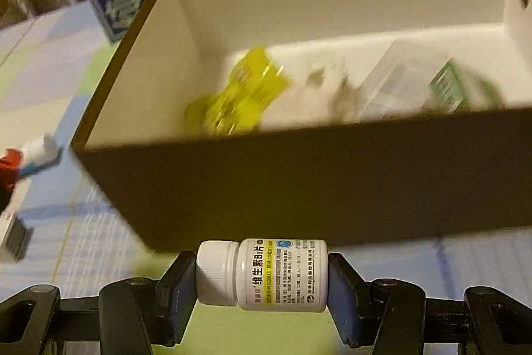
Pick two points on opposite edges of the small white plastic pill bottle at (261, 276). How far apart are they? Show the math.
Real size ≈ 2.2 cm
Edge pixels: (261, 309), (262, 239)
Size in pixels = √((262 − 261)² + (309 − 239)²) = 70 px
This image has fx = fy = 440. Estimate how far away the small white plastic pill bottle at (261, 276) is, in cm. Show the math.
Depth = focal length × real size / size in pixels = 440 × 2.2 / 70 = 13.8 cm
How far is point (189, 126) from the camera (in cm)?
41.1
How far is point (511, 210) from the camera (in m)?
0.249
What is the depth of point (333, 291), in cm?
12.1
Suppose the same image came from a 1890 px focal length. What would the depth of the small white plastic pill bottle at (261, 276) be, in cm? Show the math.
Depth = focal length × real size / size in pixels = 1890 × 2.2 / 70 = 59.4 cm
